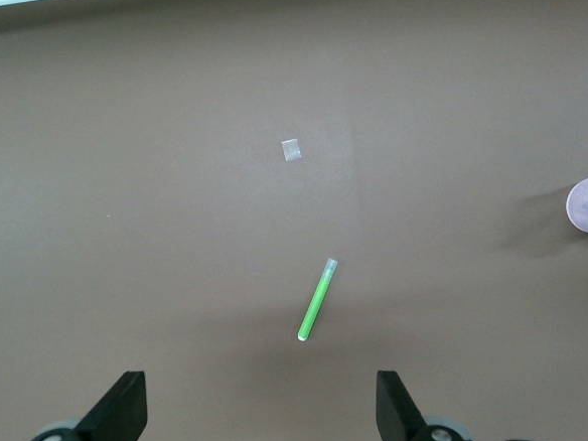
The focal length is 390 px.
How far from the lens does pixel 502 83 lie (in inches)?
22.69

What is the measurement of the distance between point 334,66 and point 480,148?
0.246 metres

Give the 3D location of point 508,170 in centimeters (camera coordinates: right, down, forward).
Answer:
(31.5, -7.3, 57.8)

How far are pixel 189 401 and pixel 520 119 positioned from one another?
655mm

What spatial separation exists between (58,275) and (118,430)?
1.884ft

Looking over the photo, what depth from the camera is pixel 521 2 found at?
1.882ft

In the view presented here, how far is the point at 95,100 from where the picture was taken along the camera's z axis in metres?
0.597

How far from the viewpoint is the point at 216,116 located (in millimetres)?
591

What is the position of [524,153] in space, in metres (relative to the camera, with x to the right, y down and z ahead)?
(0.337, -0.098, 0.576)

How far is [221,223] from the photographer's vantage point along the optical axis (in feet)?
1.946

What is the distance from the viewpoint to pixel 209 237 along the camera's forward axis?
59.4 cm

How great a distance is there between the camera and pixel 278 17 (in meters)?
0.586

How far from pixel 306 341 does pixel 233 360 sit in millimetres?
118

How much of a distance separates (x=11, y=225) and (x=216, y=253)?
1.091 feet

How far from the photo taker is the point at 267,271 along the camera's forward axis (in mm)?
591

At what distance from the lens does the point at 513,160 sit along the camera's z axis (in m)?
0.577

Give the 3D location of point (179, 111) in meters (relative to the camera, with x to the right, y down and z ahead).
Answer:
(-0.174, -0.166, 0.593)

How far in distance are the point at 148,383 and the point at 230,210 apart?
301mm
